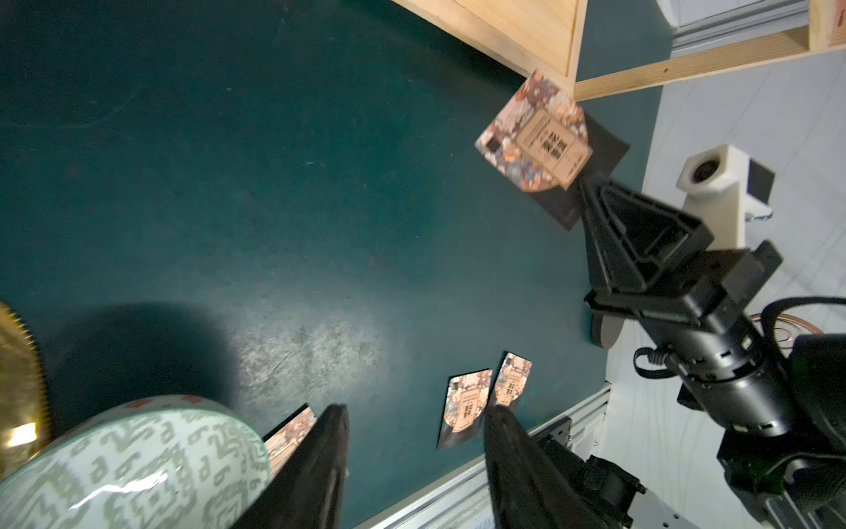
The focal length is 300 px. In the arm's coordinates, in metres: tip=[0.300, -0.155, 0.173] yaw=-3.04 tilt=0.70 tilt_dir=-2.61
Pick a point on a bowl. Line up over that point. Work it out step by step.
Bowl: pixel (163, 461)
Where the gripper would land: (285, 290)
Error right in the picture ≈ -0.082 m
Error up in the picture ≈ -0.088 m
Picture right, in the arm's axes = (cos(yaw), sin(yaw)) = (cos(-3.04), sin(-3.04)) = (-0.995, -0.101)
Picture up, in the arm's axes = (-sin(yaw), cos(yaw)) = (0.101, -0.995)
Move = error right · picture right + error up · picture up = -0.082 · (-0.995, -0.101) + (-0.088) · (0.101, -0.995) = (0.073, 0.096) m
Goal = tip + move = (0.300, -0.155) + (0.073, 0.096) = (0.373, -0.059) m
Length of the move = √(0.073² + 0.096²) = 0.121 m
Lined up before the move (within 0.02 m)? 0.121 ≥ 0.02, so no
